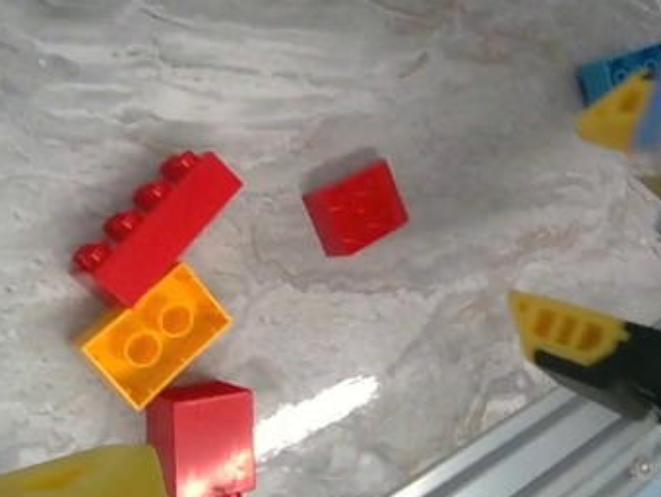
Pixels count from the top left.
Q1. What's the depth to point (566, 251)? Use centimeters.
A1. 44.2 cm

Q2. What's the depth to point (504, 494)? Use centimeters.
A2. 41.4 cm

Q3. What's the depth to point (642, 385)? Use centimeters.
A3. 23.9 cm

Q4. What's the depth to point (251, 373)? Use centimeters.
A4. 33.9 cm

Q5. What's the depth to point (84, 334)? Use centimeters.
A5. 29.0 cm

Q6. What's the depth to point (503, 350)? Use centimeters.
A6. 41.4 cm

